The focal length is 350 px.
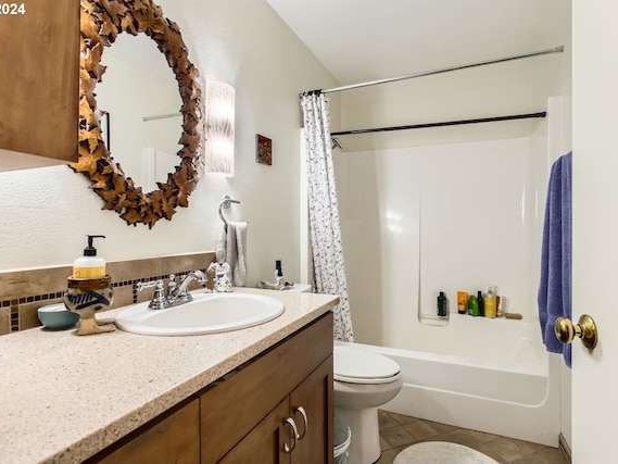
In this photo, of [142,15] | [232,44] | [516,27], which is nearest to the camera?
[142,15]

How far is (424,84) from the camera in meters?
2.94

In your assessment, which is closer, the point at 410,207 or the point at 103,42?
the point at 103,42

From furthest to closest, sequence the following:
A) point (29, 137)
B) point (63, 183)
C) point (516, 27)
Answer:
point (516, 27), point (63, 183), point (29, 137)

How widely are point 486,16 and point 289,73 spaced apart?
1248mm

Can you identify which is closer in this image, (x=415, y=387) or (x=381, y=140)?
(x=415, y=387)

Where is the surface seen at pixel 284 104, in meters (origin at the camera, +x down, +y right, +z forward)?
(-0.80, -0.15, 2.18)

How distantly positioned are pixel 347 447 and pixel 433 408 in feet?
2.62

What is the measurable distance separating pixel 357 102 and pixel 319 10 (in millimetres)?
1223

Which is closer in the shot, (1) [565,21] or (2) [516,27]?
(1) [565,21]

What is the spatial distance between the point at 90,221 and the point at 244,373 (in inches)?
28.0

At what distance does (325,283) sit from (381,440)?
3.10 ft

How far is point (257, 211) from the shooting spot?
1926 millimetres

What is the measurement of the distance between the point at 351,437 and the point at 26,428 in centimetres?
148

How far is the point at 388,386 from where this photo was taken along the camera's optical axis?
1.52 meters

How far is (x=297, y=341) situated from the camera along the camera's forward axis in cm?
99

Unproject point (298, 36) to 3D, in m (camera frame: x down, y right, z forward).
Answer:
(-1.32, -0.07, 2.33)

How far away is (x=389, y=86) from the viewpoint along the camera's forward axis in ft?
9.98

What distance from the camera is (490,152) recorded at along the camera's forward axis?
2668 mm

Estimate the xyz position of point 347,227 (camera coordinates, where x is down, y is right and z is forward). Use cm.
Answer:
(-4, 35, 314)

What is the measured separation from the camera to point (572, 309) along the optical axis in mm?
757

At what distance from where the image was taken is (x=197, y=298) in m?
1.28

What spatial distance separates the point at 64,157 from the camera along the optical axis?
680 millimetres
